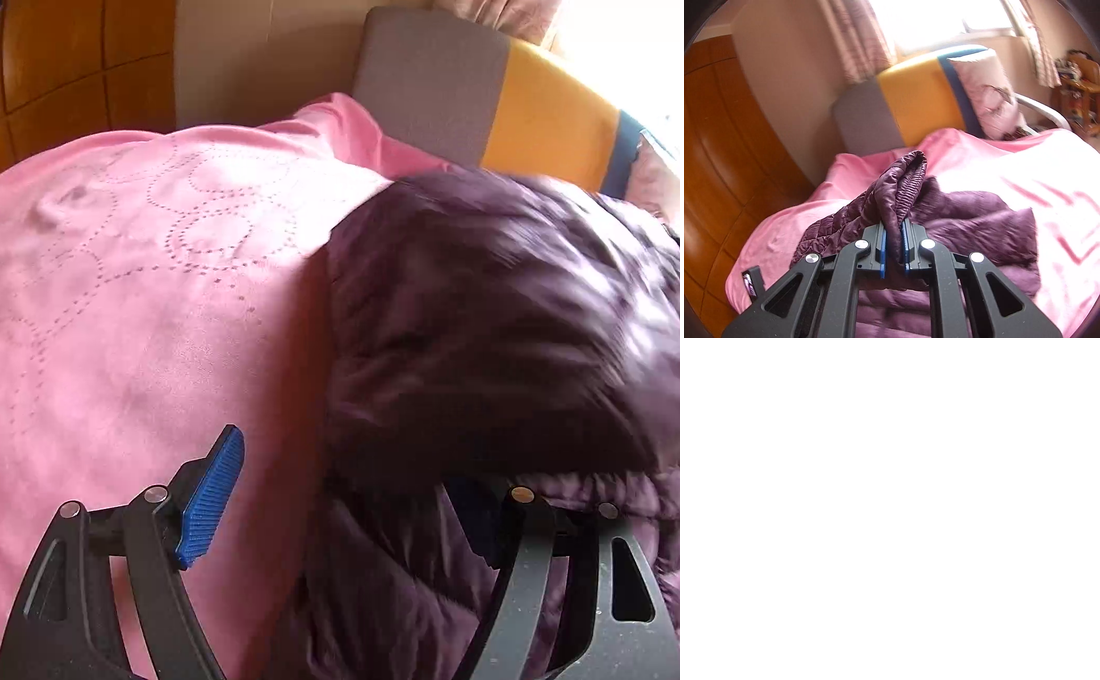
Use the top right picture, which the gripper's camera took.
Input: Need depth of the headboard at (913, 102) from the camera. Use meters.
Output: 0.821 meters
Input: Estimate the distance from the camera to the point at (811, 117). Use meters.
Output: 1.183 meters
Input: Say how far the point at (844, 94) is from the pale pink pillow at (988, 94). Use meters.
Output: 0.846 meters
Input: The purple quilted puffer jacket at (977, 229) — depth? Use meters.
Output: 0.231 meters
Input: In terms of distance from the camera, by what margin does the point at (816, 152) exceed the pale pink pillow at (988, 94)? Use meters.
Output: 0.752 meters
